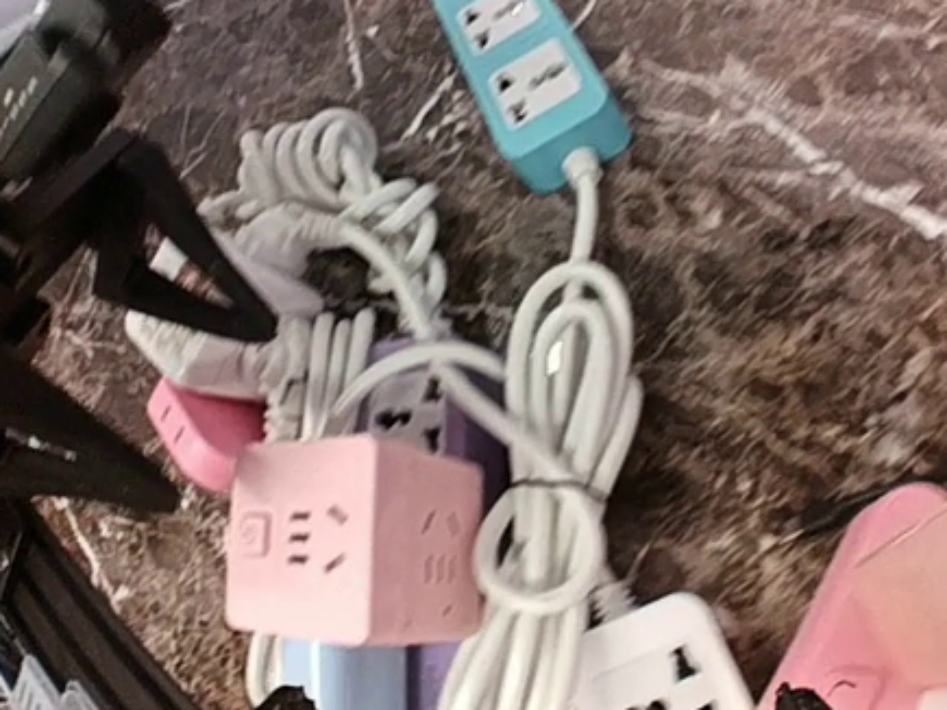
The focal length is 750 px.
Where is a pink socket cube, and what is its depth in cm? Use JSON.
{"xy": [353, 530], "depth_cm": 19.5}
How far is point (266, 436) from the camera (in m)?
0.28
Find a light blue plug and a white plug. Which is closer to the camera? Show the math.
Light blue plug: pixel (547, 101), depth ≈ 28.8 cm
White plug: pixel (662, 704), depth ≈ 20.4 cm
Depths: 20.4 < 28.8
Closer to the camera: white plug
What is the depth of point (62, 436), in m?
0.16
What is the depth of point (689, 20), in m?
0.31
